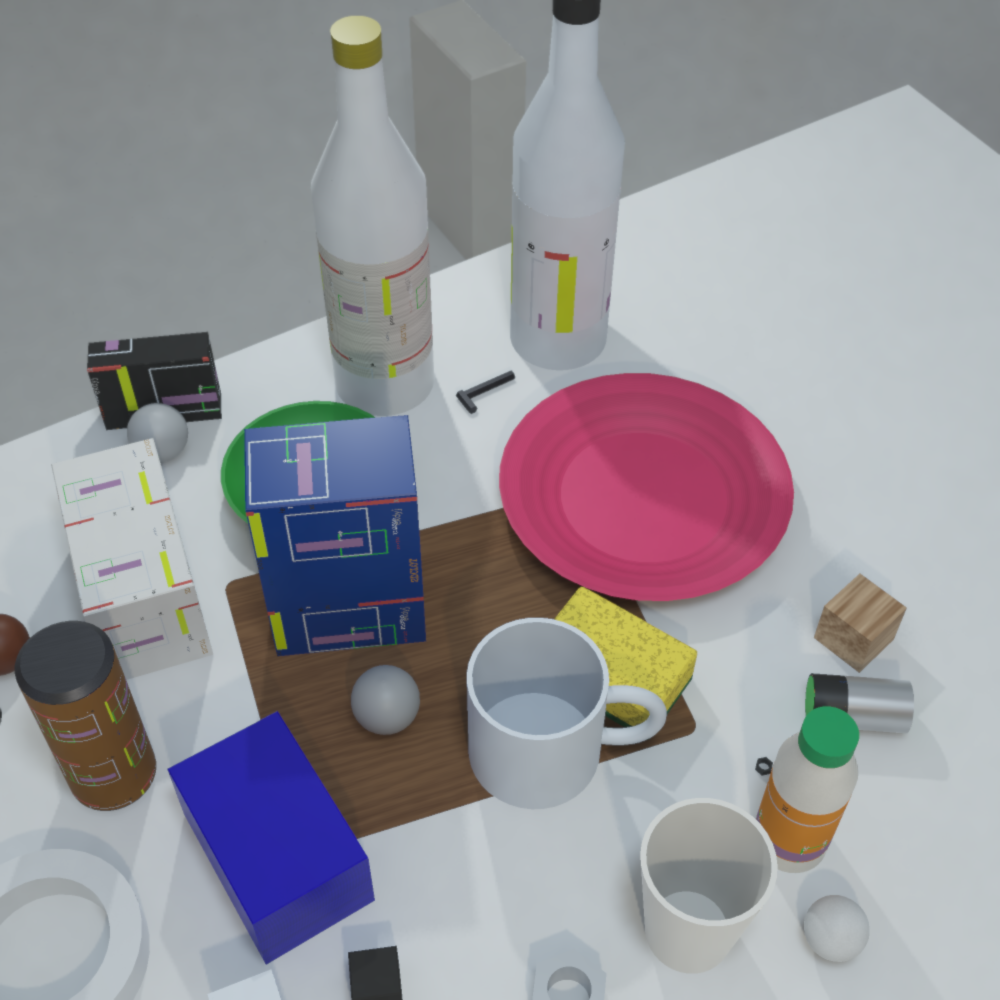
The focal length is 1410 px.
- less depth (the spot at pixel [436, 264] vs the bottle @ [565, 202]): The bottle @ [565, 202].
- the spot at pixel [953, 199] depth from viewpoint: 1.212 metres.
- measured depth of the plate @ [646, 486]: 1.006 metres.
- proximity winner the spot at pixel [730, 463] vs the spot at pixel [908, 715]: The spot at pixel [908, 715].
- the spot at pixel [550, 165] vs the spot at pixel [599, 961] nearer camera: The spot at pixel [599, 961].
- camera depth of the ball @ [385, 699]: 0.854 metres.
- the spot at pixel [982, 906] camera depth: 0.817 metres.
